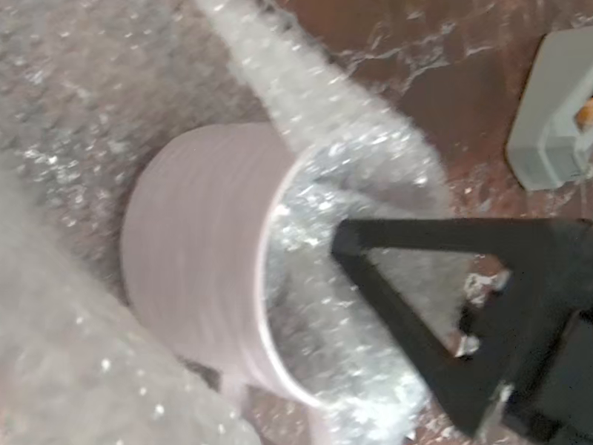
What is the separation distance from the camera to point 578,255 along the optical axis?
0.149 m

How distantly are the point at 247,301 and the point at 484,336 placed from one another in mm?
72

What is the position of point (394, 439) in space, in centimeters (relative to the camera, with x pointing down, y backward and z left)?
(7.0, -17.7, -3.2)

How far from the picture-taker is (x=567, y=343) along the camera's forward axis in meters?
0.146

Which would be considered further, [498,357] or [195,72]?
[195,72]

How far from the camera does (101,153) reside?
0.634ft

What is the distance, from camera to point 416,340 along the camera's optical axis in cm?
17.6

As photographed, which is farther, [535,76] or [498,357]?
[535,76]

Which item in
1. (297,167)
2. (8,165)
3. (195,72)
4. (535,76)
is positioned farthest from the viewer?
(535,76)

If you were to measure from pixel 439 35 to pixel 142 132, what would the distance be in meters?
0.228

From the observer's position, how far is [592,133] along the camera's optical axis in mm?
429

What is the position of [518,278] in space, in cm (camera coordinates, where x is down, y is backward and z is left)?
(1.5, -15.7, -6.2)

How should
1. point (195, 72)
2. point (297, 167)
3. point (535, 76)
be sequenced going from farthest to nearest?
point (535, 76)
point (195, 72)
point (297, 167)

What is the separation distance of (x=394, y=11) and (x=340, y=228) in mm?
176

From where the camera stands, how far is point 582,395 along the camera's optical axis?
0.143 meters

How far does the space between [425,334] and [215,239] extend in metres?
0.078

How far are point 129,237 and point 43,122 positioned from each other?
2.08 inches

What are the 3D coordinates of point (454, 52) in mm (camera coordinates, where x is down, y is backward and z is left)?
(-107, -365, -102)

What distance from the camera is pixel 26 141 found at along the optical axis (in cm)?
17.3

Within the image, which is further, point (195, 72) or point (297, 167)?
point (195, 72)

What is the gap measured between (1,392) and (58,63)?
0.392ft

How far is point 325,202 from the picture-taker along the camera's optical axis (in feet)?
0.636

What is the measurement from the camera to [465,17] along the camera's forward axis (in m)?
0.372
